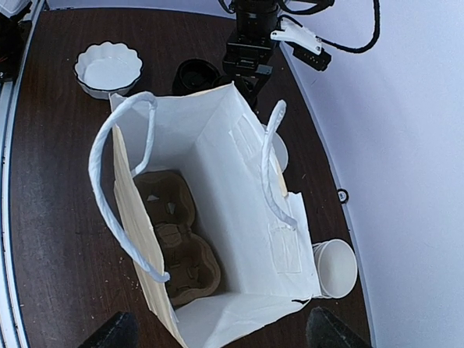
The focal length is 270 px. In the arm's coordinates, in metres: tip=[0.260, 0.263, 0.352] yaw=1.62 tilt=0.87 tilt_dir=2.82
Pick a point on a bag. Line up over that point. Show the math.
Bag: at (207, 136)
Spot straight below the gripper: (140, 294)
Offset right in the image ≈ 0.049 m
Offset up in the image ≈ 0.188 m
Image right, in the arm's axes = (cos(yaw), sin(yaw)) = (cos(1.62), sin(1.62)) = (-0.049, 0.999)
Image up, in the arm's axes = (-sin(yaw), cos(yaw)) = (-0.999, -0.049)
Move = offset right × image right + offset up × image up = 0.049 × (-0.049, 0.999) + 0.188 × (-0.999, -0.049) = (-0.190, 0.040) m
New position = tip + move = (0.260, 0.263) + (-0.190, 0.040) = (0.070, 0.303) m
Length of the move = √((-0.190)² + 0.040²) = 0.194 m
Lined up before the move (within 0.02 m)? 0.194 ≥ 0.02, so no
